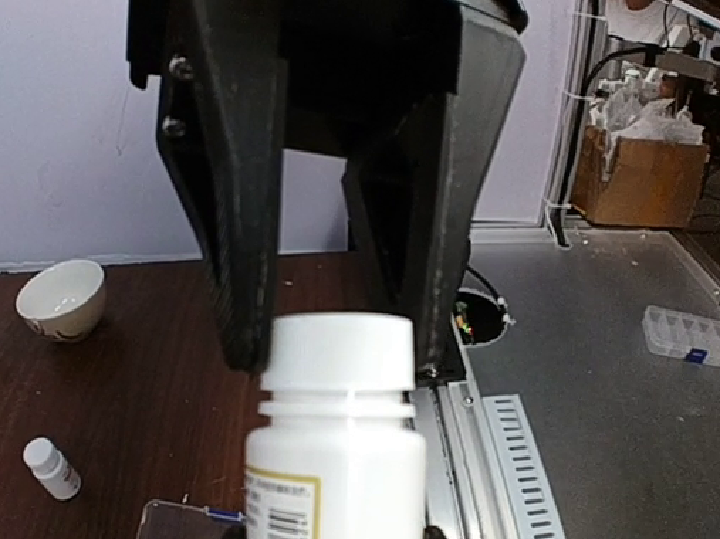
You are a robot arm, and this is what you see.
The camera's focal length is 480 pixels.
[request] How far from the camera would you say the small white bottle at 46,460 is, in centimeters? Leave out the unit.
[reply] 33.6
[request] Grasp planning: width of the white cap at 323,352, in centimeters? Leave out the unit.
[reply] 1.2
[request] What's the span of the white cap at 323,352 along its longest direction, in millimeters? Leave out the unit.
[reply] 24
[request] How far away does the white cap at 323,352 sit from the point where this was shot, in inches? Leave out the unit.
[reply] 3.0
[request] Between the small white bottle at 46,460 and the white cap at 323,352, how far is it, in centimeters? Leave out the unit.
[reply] 37.0
